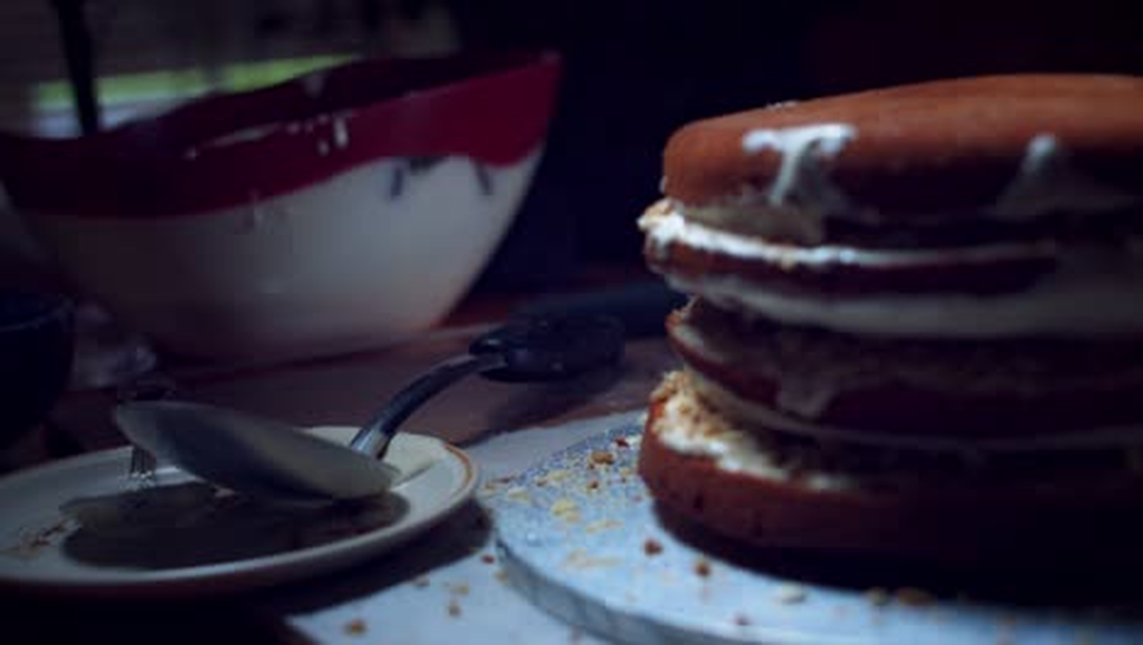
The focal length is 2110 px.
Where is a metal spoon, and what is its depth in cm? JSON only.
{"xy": [357, 462], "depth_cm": 93.6}
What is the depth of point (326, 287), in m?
1.364
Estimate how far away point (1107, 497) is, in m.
0.802
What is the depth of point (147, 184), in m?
1.300
